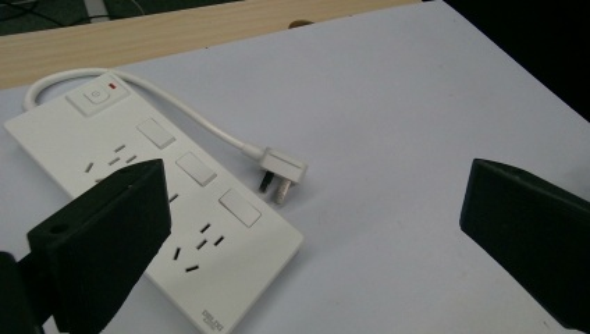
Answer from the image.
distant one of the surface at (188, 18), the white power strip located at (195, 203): The surface at (188, 18).
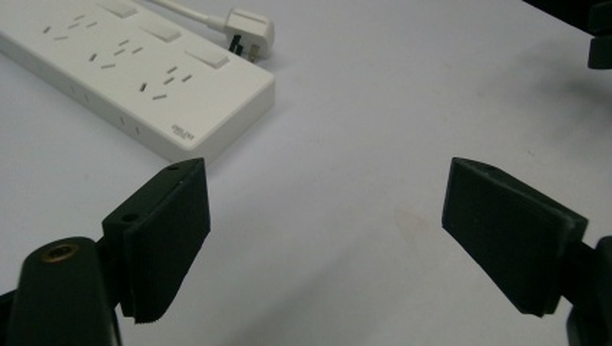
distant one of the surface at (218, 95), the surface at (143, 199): The surface at (218, 95).
